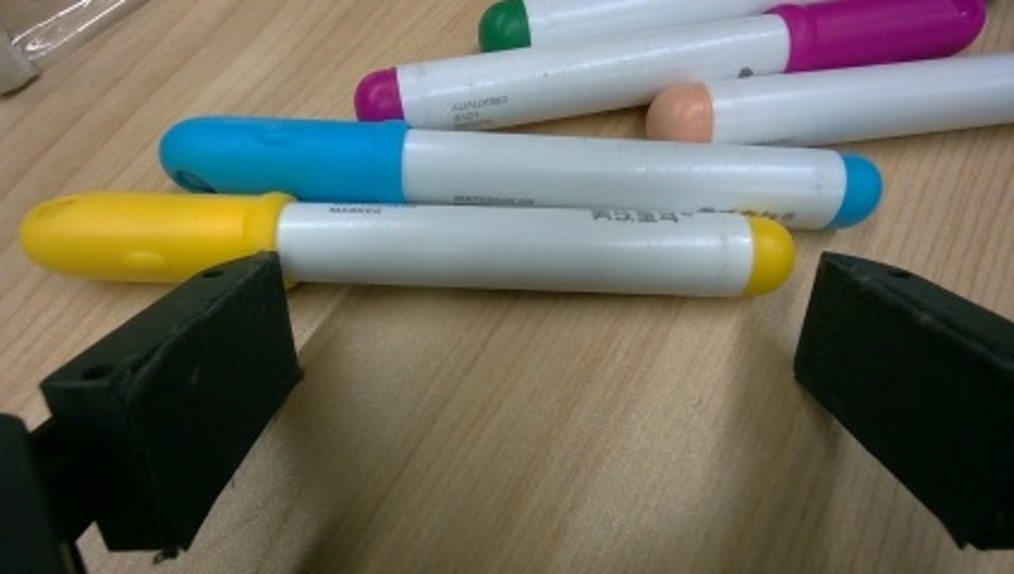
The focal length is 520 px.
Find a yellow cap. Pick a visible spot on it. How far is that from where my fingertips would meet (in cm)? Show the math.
Where the fingertips would meet: at (553, 296), depth ≈ 11.2 cm
Yellow cap: at (111, 235), depth ≈ 8.8 cm
Forward = object depth - fingertip depth = 8.8 - 11.2 = -2.4 cm
Right of the fingertips ≈ -7.8 cm
Down from the fingertips ≈ -1.1 cm
Total distance = √(forward² + right² + down²) = √((-2.4)² + (-7.8)² + (-1.1)²) = 8.2 cm
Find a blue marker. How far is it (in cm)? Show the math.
Location: (321, 161)
Edge pixels: (161, 151), (882, 191)
Size in pixels = √((882 - 161)² + (191 - 151)²) = 722 px
Physical size ≈ 13.4 cm
Distance from the camera = focal length × physical size / size in pixels = 520 × 13.4 / 722 = 9.7 cm
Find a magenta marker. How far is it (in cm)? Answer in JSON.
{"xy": [515, 87], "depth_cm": 10.4}
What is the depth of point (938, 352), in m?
0.06
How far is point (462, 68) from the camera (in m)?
0.10
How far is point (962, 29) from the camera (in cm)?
10.9
